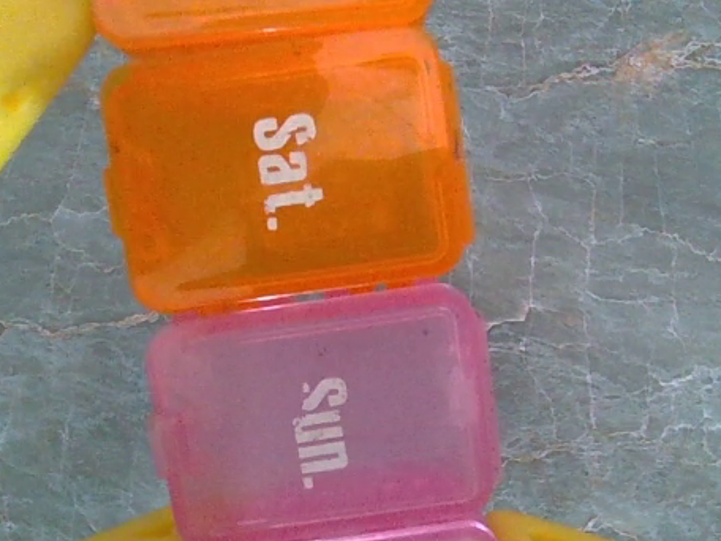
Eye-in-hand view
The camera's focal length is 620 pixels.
how far away is the surface at (x=328, y=10) from the camera in this shot
I need it in centimeters.
Answer:
~7.1 cm.
Is the surface at (x=413, y=3) more remote from the camera than the surface at (x=551, y=302)?
Answer:
No.
Judging from the image, how far is the surface at (x=551, y=302) from the surface at (x=328, y=10) (centimeters)?
Answer:
~11.7 cm.
Find the distance between the surface at (x=226, y=75) and the camera. I need it in centimeters.
Answer:
~7.1 cm.
